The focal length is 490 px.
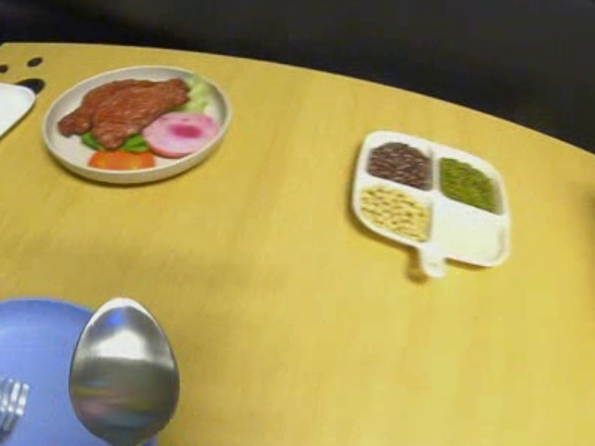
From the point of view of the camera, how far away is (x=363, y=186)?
46.9cm

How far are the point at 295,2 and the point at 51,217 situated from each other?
435 millimetres

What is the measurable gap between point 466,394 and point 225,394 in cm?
18.7

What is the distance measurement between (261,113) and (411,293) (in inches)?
11.50

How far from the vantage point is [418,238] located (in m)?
0.43

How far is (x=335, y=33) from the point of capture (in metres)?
0.61

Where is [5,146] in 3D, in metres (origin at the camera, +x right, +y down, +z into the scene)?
(-0.327, -0.113, 0.486)

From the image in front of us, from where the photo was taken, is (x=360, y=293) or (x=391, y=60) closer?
(x=360, y=293)

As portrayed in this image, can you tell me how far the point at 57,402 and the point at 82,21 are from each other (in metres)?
0.65

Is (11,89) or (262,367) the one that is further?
(11,89)

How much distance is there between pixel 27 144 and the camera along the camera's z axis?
48.9 centimetres

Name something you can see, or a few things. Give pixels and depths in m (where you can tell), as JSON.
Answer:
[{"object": "wooden table", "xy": [301, 353], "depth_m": 0.352}, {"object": "spoon", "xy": [124, 379]}]

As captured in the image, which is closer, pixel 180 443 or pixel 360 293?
pixel 180 443

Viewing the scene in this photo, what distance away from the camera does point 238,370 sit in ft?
1.10

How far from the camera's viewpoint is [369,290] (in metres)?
0.40

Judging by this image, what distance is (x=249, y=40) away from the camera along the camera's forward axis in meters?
0.65

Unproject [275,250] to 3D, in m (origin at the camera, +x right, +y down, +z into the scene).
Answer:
(-0.018, 0.027, 0.417)

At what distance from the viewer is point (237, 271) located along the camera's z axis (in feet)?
1.30
